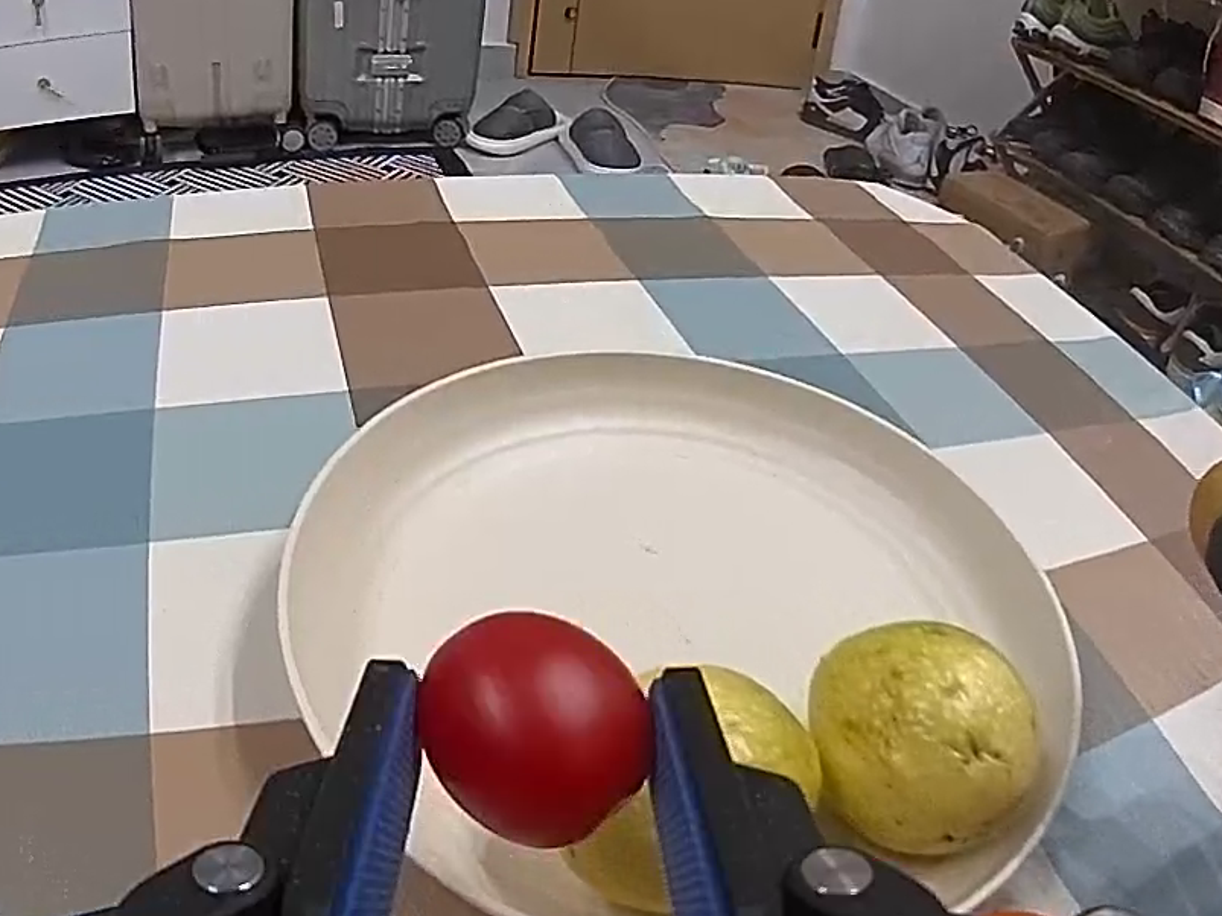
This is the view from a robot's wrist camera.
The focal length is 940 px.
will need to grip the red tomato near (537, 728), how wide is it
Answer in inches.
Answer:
1.2 in
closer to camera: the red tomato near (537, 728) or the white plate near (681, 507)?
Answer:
the red tomato
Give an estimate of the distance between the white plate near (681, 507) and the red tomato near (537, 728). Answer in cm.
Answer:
22.6 cm
